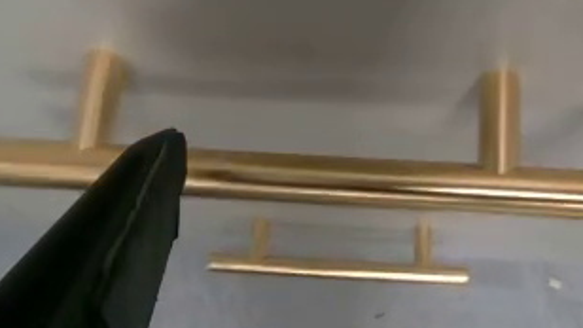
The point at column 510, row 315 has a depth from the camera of 493 mm.
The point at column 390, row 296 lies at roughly 513 mm from the camera.
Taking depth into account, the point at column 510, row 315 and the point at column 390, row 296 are 100 mm apart.
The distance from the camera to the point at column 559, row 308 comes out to 488 mm.
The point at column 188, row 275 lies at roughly 546 mm from the camera.
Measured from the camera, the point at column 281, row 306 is 526 mm away.
